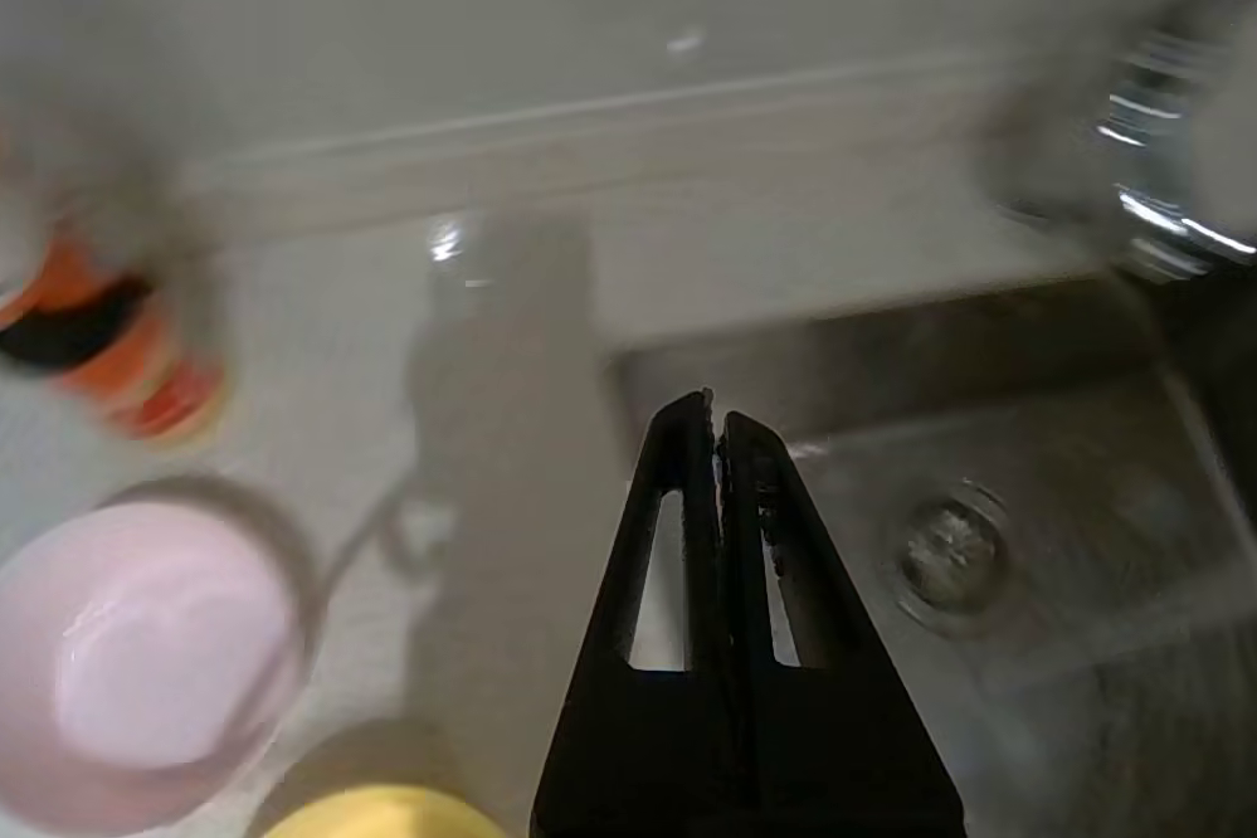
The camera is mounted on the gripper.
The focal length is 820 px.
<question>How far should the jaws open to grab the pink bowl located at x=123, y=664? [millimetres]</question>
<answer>I'd say 112 millimetres.</answer>
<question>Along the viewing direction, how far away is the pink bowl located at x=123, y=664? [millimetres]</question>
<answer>Maybe 325 millimetres.</answer>
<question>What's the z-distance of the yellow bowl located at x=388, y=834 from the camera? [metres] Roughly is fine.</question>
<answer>The depth is 0.31 metres.</answer>
